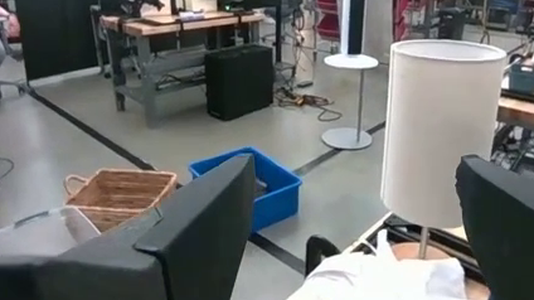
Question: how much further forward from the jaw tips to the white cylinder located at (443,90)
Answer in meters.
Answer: 0.394

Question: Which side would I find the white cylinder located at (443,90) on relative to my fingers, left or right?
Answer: right

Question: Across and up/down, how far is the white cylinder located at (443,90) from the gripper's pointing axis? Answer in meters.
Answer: 0.141 right, 0.103 down

